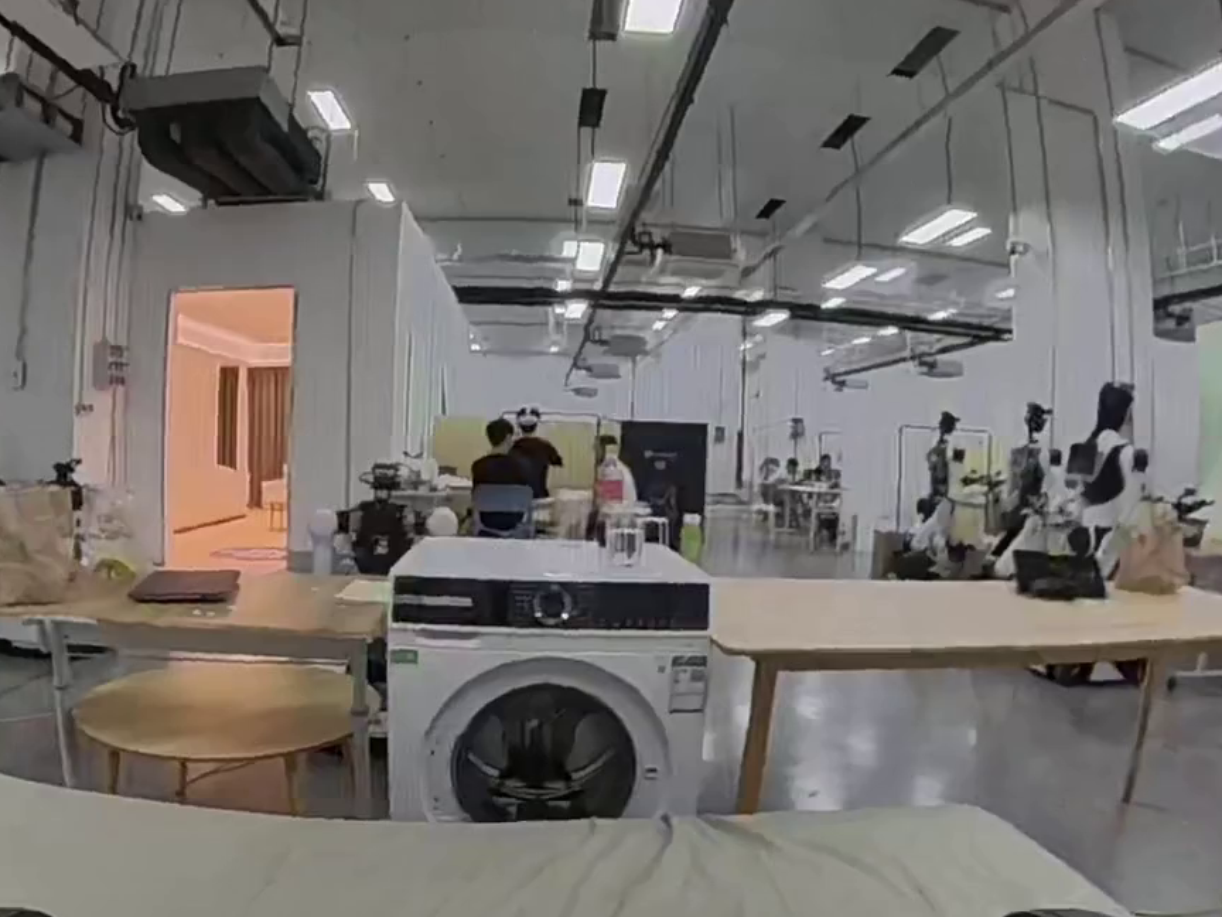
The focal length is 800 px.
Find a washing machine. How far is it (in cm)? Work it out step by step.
Pixel: (540, 665)
Opposite edges: (390, 676), (706, 686)
Size in pixels = sqrt((706 - 390)^2 + (686 - 676)^2) = 316 px
True size ≈ 57.0 cm
Distance = focal length * true size / size in pixels = 800 * 57.0 / 316 = 144.3 cm
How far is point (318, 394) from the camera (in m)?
6.201
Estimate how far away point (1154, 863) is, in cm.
164.2
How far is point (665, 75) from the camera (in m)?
7.355
